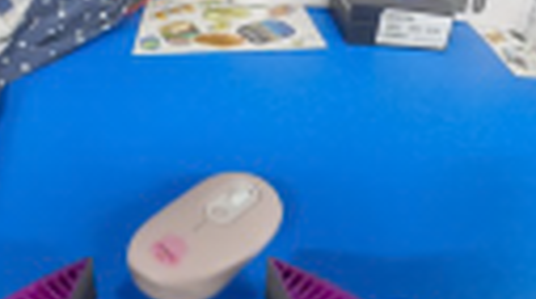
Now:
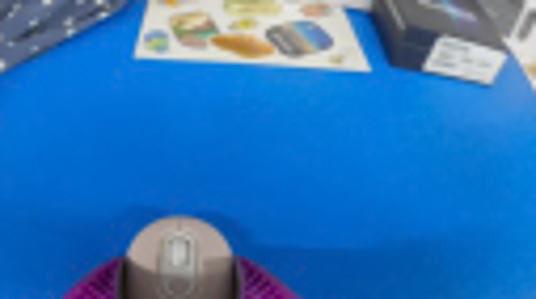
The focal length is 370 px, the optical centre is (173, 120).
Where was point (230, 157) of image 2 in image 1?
[211, 112]
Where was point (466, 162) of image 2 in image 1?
[421, 104]
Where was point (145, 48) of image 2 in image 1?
[141, 48]
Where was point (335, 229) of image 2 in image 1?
[301, 153]
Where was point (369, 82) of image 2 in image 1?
[326, 55]
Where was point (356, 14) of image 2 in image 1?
[317, 11]
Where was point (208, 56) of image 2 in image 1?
[192, 49]
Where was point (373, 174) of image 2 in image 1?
[332, 115]
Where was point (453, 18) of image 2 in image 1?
out of view
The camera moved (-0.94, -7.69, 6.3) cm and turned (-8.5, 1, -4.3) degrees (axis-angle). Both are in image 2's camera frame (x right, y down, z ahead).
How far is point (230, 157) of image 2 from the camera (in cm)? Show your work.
In image 1: (211, 112)
Lens distortion: small
Without the rotation = (211, 112) rotated by (8.5, -1, 4.3) degrees = (208, 59)
Shift in y = 59 - 157 = -98 px
Pixels from centre = 59 - 120 = -61 px
Depth = (focal length * move down - pixels from centre * move ahead) / shift = (370 * (-7.69) - (-61) * 6.3) / (-98) = (-2845.3 - (-384.3)) / (-98) = -2461 / (-98) = 25.1 cm
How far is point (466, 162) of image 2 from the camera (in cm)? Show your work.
In image 1: (421, 104)
Lens distortion: too large to triangulate
Depth ≈ 23.4 cm
